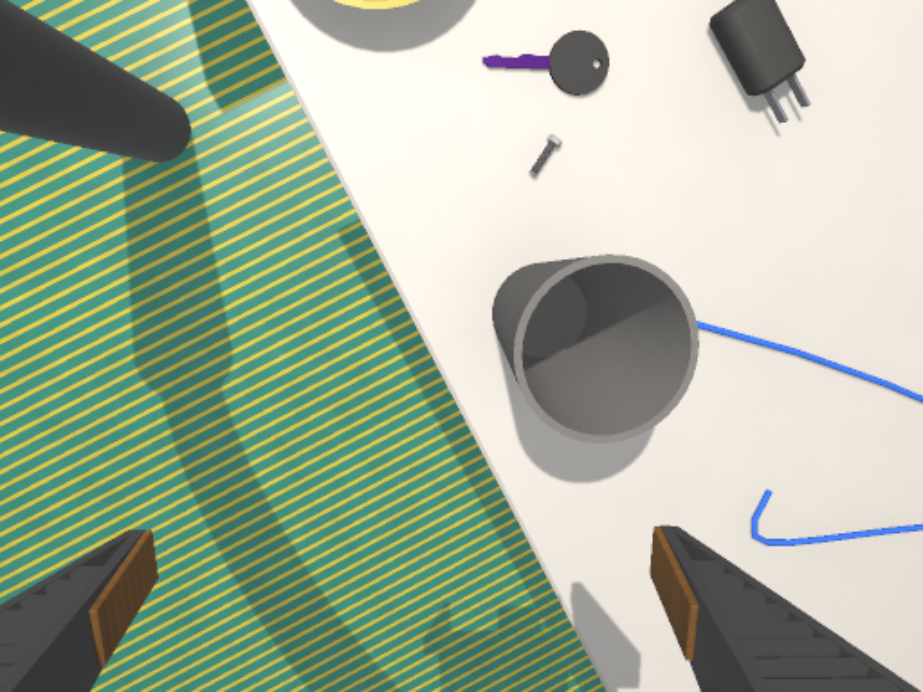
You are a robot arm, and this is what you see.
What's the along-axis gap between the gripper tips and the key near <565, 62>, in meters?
0.256 meters along the approach axis.
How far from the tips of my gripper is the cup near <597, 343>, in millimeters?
Around 236 millimeters to the cup near <597, 343>.
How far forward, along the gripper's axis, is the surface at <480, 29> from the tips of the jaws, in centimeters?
Around 25.6 centimeters to go.
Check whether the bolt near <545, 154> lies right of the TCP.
yes
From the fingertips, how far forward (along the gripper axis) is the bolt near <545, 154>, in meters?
About 0.248 meters, forward only.
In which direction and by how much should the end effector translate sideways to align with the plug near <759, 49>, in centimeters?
14.5 centimeters to the right, approximately.
